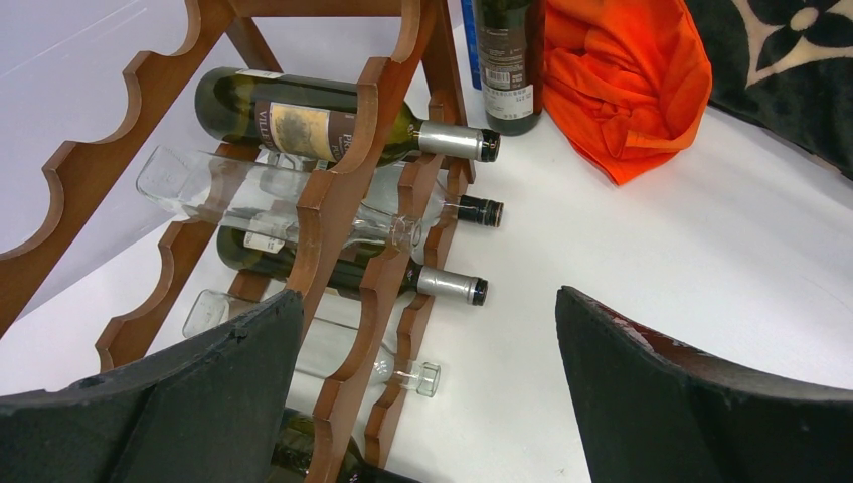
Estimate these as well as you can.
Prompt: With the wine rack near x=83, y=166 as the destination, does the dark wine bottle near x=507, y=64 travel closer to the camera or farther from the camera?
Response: Closer

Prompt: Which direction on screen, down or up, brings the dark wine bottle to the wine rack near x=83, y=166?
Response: Down

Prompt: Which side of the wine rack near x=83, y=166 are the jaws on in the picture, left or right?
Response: Right

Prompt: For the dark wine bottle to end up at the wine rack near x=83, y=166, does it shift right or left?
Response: Left

